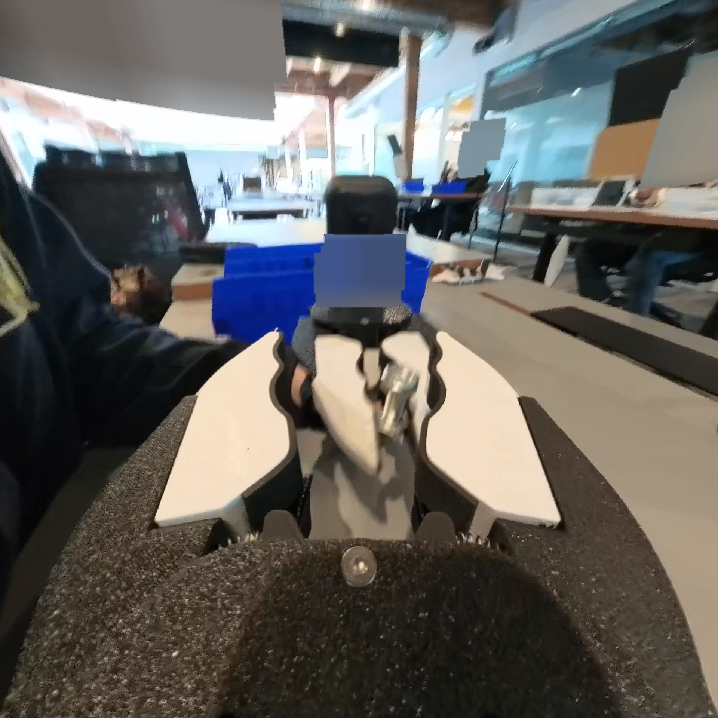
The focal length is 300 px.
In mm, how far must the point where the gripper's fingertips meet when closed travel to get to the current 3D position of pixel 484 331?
365

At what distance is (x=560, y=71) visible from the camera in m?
3.77

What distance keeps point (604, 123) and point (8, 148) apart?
743.8cm

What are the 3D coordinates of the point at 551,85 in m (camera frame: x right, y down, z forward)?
(2.494, -3.534, 3.897)

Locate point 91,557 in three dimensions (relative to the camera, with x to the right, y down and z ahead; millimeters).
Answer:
(-47, 35, 53)

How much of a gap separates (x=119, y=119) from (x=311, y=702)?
6.83 metres

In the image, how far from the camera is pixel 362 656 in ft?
0.13

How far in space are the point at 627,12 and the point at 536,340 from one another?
16.343 feet

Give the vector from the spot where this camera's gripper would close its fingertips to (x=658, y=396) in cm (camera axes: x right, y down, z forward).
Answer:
(31.0, 5.0, 16.9)

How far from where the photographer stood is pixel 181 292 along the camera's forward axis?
58.0cm

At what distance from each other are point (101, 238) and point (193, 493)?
4.955ft

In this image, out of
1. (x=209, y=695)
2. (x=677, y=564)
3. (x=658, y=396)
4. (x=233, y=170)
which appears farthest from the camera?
(x=233, y=170)

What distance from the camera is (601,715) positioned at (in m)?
0.04

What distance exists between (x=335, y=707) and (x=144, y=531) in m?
0.04

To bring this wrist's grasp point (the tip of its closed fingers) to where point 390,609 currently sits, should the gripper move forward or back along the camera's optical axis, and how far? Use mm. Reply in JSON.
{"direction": "back", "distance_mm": 99}

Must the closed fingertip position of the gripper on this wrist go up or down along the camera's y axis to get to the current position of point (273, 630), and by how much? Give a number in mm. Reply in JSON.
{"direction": "down", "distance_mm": 48}

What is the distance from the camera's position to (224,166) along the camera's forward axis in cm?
487.8

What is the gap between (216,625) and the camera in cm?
4.2

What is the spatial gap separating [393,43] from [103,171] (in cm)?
506.5

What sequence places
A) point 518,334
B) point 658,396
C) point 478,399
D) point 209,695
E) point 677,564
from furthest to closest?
point 518,334 → point 658,396 → point 677,564 → point 478,399 → point 209,695

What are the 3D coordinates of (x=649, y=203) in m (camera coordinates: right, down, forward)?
(1.426, -0.760, 1.478)

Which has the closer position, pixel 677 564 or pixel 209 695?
pixel 209 695

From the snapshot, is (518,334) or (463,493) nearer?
(463,493)

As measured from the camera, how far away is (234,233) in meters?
1.20

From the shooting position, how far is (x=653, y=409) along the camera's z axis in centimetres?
29.4

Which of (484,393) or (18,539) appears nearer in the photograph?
(484,393)

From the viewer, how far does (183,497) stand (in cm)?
6.2
